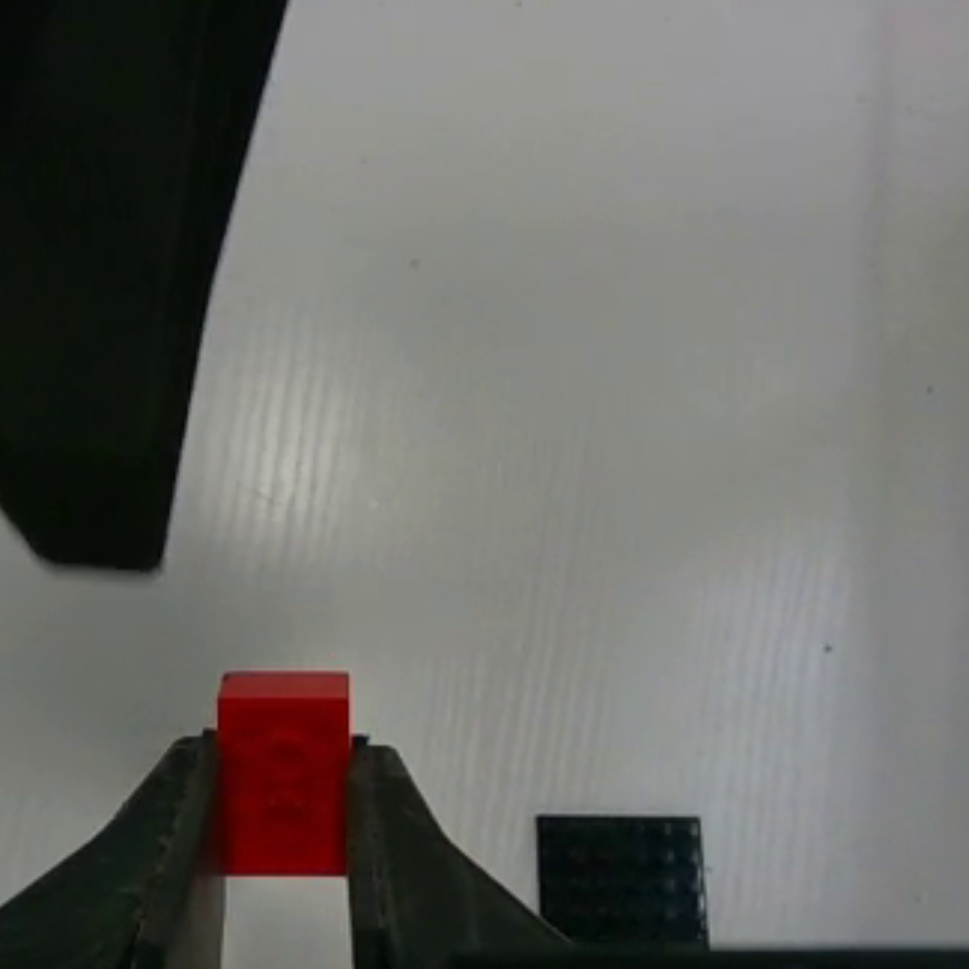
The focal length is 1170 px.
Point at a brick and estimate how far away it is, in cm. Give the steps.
Location: (281, 734)
Edges: (284, 672), (284, 875)
Apparent span = 875 - 672 = 203 px
Actual span ≈ 2.5 cm
Distance from the camera = focal length * actual span / apparent span = 1170 * 2.5 / 203 = 14.4 cm
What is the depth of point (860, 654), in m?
0.351
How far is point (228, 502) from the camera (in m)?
0.350
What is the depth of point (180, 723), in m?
0.332
